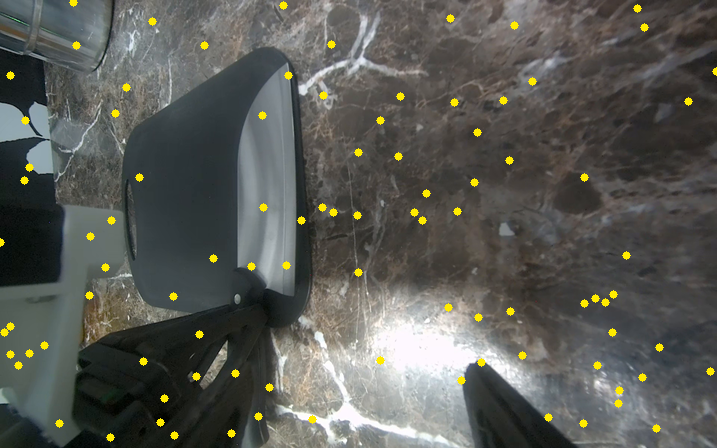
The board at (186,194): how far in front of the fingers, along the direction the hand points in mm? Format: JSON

{"answer_mm": 152}

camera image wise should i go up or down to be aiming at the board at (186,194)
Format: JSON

{"answer": "up"}

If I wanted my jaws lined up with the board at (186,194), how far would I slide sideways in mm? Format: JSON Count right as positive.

{"right_mm": -154}

